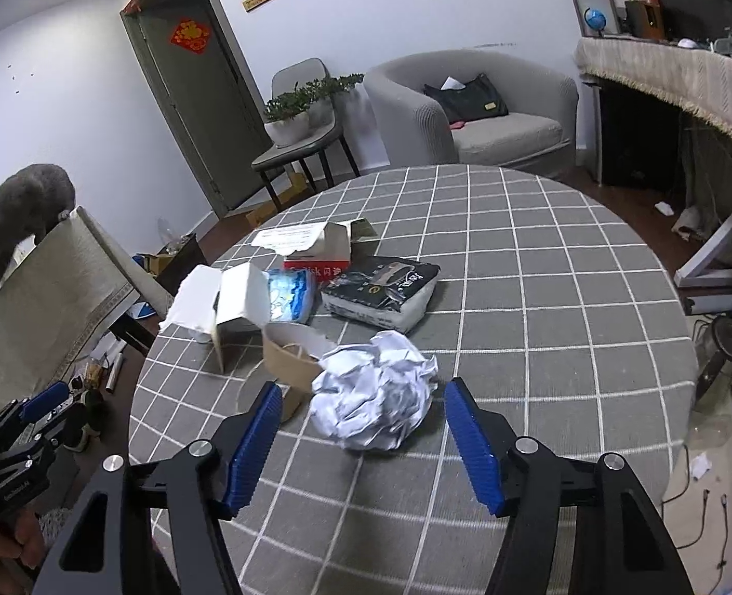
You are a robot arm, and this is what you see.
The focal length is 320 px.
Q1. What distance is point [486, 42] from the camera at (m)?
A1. It's about 1.056 m away.

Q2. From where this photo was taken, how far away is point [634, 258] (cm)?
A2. Its depth is about 17.9 cm.

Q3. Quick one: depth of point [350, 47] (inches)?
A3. 48.9 in or so.

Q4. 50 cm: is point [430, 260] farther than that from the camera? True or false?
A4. False.

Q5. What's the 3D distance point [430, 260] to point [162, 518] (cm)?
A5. Roughly 28.1 cm.

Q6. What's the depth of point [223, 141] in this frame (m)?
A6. Around 2.216 m.

